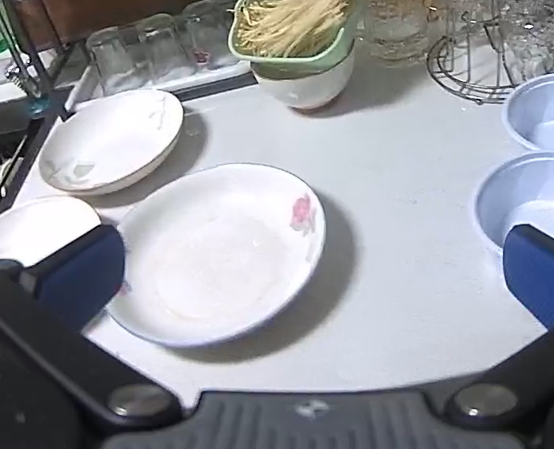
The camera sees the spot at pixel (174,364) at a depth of 45.4 centimetres.
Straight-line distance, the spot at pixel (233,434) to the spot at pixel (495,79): 61.7 centimetres.
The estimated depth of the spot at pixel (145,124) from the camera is 69.8 centimetres.
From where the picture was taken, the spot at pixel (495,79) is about 59.7 centimetres away.
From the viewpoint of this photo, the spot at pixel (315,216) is 48.6 centimetres away.
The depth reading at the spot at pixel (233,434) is 5.7 centimetres.
